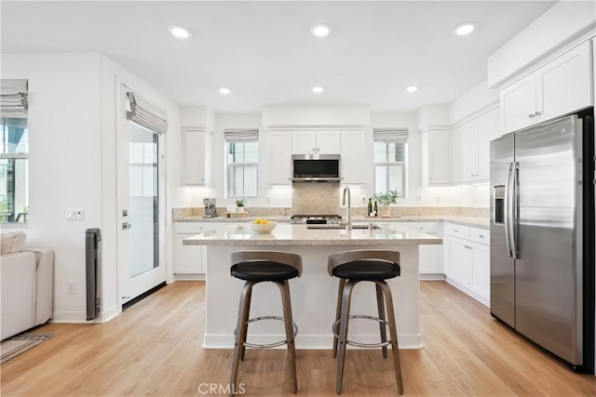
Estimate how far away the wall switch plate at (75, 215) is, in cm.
311.5
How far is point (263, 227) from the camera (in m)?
2.59
